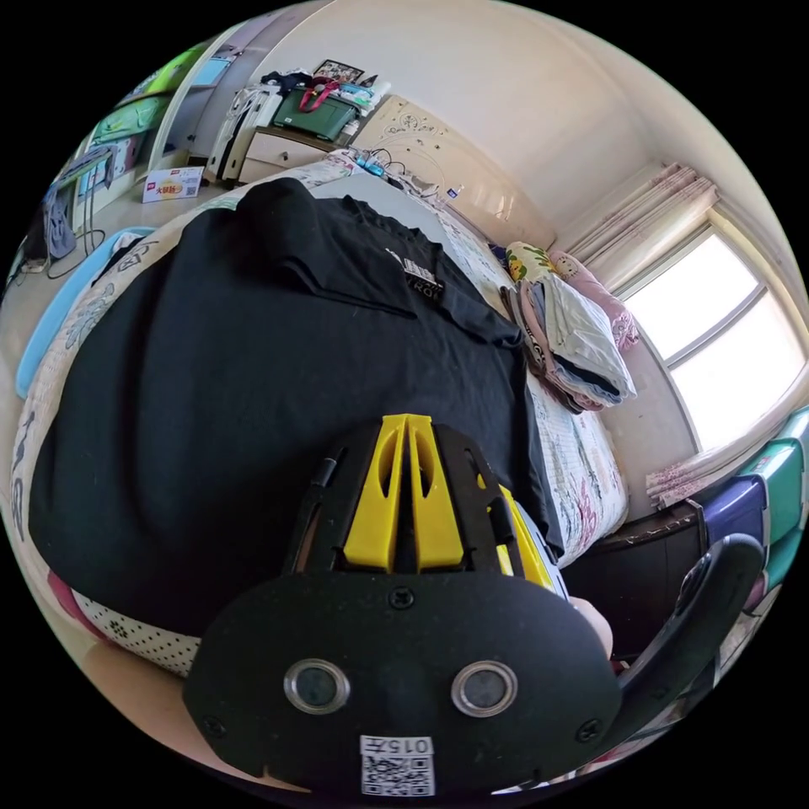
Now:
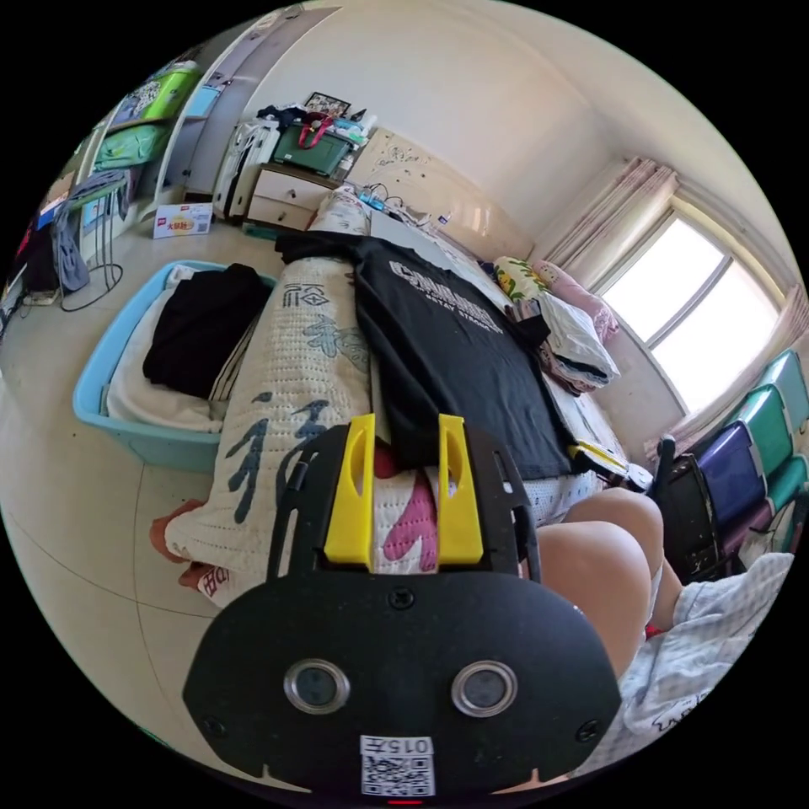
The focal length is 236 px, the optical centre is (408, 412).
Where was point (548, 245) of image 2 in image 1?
[571, 238]
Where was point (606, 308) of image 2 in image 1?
[627, 314]
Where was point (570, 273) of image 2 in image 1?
[591, 270]
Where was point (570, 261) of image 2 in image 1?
[594, 258]
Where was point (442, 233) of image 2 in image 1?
[451, 208]
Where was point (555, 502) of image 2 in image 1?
hidden
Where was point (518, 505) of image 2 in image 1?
on the gripper
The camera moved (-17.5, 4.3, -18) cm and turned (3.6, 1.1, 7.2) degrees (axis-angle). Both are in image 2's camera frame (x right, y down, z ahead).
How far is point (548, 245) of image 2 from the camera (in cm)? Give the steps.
In image 1: (571, 238)
Lens distortion: too large to triangulate
Estimated depth ≈ 182.4 cm
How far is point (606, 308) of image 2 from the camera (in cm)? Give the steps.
In image 1: (627, 314)
Lens distortion: too large to triangulate
Estimated depth ≈ 117.1 cm
